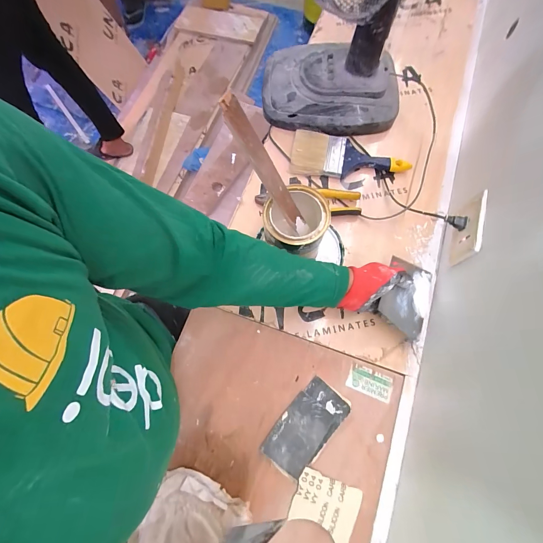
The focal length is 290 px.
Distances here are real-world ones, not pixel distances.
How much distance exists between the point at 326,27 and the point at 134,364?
0.95 meters

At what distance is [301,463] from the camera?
0.46 metres

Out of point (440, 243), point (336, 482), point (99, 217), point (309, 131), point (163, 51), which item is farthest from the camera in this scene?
point (163, 51)

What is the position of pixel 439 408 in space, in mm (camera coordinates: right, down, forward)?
(246, 200, 426)

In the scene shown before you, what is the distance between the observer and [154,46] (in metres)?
1.90

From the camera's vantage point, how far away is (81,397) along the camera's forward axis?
0.659 ft

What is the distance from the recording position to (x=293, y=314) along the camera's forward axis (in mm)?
541

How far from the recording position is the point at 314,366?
517 millimetres

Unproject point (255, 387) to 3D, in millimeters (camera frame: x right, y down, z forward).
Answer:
(-28, 202, 505)

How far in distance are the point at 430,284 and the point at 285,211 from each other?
0.32 meters

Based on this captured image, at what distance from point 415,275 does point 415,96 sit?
47.9cm

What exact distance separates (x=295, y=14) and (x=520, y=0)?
197.3 cm

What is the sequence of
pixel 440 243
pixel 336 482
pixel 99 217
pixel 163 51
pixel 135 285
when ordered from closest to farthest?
pixel 99 217 → pixel 135 285 → pixel 336 482 → pixel 440 243 → pixel 163 51

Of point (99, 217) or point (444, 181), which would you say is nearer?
point (99, 217)

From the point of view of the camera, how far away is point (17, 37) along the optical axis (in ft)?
3.04

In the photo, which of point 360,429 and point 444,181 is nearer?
point 360,429

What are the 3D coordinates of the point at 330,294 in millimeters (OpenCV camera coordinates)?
(90, 36, 446)

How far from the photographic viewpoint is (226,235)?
0.39 metres

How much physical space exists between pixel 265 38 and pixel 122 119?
1.17m

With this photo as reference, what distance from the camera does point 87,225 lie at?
0.738 ft

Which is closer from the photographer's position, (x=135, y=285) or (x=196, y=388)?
(x=135, y=285)

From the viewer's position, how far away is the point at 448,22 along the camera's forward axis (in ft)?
2.65

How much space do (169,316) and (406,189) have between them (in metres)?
0.57
